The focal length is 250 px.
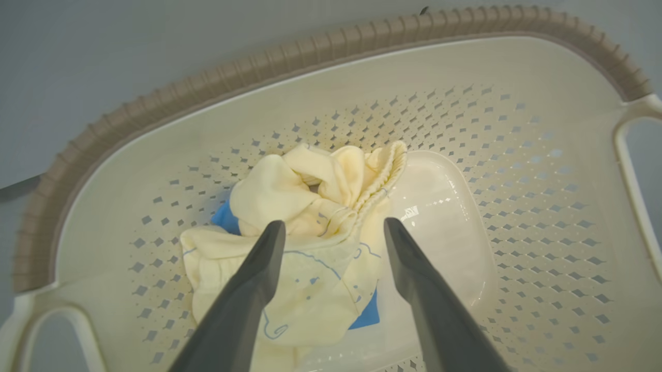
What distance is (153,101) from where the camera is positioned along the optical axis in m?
0.097
